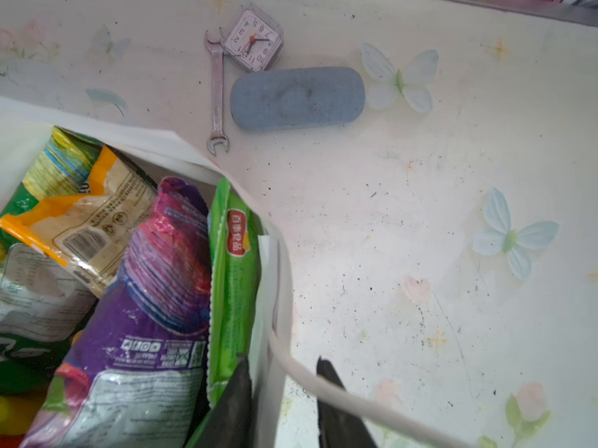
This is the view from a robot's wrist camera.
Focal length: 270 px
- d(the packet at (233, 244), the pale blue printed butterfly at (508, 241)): 0.39 metres
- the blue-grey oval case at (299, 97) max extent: 0.16 metres
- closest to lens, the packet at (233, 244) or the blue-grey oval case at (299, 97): the packet
